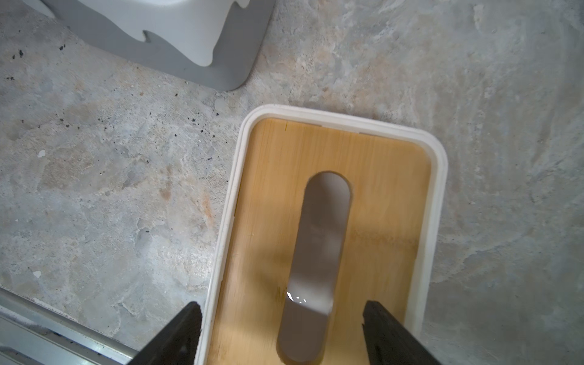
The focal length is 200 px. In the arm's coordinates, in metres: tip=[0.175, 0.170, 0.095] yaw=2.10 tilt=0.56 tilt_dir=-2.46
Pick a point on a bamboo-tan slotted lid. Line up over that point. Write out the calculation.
Bamboo-tan slotted lid: at (375, 195)
Spot straight below the gripper: (289, 282)
Gap right in the picture ≈ 0.054 m
Gap up in the picture ≈ 0.052 m
Picture right, in the arm's axes = (cos(yaw), sin(yaw)) = (cos(2.10), sin(2.10)) = (-0.505, 0.863)
Picture up, in the arm's axes = (-sin(yaw), cos(yaw)) = (-0.863, -0.505)
Move = gap right × picture right + gap up × picture up = 0.054 × (-0.505, 0.863) + 0.052 × (-0.863, -0.505) = (-0.072, 0.020) m
New position = tip + move = (0.175, 0.170) + (-0.072, 0.020) = (0.103, 0.190) m
Length of the move = √((-0.072)² + 0.020²) = 0.075 m
Lined up already (within 0.02 m)? 0.075 ≥ 0.02, so no
